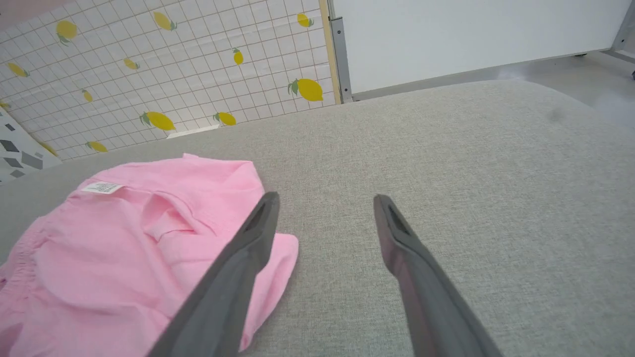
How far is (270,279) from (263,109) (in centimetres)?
84.8

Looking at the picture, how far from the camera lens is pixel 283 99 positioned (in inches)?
35.63

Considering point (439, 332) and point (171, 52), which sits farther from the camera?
point (171, 52)

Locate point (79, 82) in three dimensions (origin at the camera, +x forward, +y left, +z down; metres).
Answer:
(0.839, 0.853, -0.340)

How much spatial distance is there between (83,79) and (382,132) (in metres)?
1.09

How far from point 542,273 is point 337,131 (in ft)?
0.81

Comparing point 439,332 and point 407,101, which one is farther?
point 407,101

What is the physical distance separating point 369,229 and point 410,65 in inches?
39.43

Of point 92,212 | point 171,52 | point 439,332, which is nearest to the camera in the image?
point 439,332

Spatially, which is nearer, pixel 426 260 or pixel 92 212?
pixel 426 260

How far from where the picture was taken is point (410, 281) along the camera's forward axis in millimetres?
72

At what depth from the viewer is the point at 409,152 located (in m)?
0.27

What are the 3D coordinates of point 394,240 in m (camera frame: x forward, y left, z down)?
(0.084, -0.026, 0.022)

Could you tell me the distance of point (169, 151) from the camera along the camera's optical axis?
1.274ft

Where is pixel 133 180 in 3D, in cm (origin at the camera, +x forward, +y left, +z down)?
(23.4, 17.8, 0.3)

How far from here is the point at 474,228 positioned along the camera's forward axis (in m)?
0.19

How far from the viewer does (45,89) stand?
0.85 m

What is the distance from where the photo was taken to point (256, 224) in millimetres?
88

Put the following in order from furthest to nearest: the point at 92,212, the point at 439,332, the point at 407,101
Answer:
the point at 407,101 → the point at 92,212 → the point at 439,332

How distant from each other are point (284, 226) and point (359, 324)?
0.10m

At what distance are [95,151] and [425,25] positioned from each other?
4.760ft

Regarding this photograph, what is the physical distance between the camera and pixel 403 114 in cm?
33.5

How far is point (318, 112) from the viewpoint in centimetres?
39.5
